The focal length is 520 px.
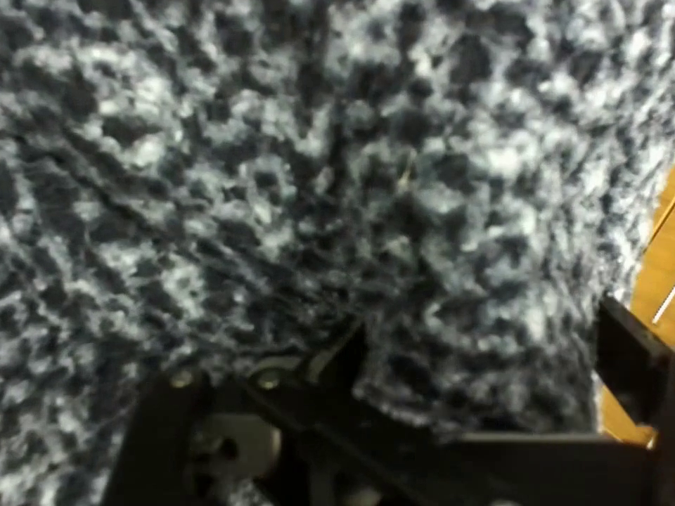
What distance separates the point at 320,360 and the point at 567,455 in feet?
0.179

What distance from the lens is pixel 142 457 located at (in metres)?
0.090

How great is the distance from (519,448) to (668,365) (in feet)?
0.156

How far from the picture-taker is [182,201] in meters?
0.114

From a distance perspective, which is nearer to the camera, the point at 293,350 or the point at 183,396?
the point at 183,396

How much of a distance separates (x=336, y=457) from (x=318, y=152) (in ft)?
0.186

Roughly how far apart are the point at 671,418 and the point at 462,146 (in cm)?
6.1

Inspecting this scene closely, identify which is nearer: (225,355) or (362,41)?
(362,41)

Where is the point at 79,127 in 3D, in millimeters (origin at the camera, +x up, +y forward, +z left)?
(25, 108, 52)

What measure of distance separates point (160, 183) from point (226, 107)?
0.023 metres

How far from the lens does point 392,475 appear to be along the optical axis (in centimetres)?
8.2

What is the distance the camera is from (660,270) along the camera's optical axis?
0.778 meters

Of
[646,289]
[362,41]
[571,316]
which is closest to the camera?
[362,41]

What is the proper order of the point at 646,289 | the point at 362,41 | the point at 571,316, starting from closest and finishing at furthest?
the point at 362,41 < the point at 571,316 < the point at 646,289

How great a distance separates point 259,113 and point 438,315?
5.2 cm

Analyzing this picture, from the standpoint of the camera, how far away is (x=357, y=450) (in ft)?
0.290

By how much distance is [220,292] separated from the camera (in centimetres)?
13.1

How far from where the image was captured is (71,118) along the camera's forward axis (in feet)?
0.352

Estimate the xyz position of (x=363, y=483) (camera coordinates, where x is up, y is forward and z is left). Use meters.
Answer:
(-0.039, 0.088, -0.005)

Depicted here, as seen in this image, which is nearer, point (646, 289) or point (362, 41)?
point (362, 41)

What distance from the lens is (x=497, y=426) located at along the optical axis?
0.104m

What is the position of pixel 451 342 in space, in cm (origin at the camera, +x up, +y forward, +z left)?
(-1.8, 10.0, -2.3)

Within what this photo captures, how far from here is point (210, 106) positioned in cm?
10.3
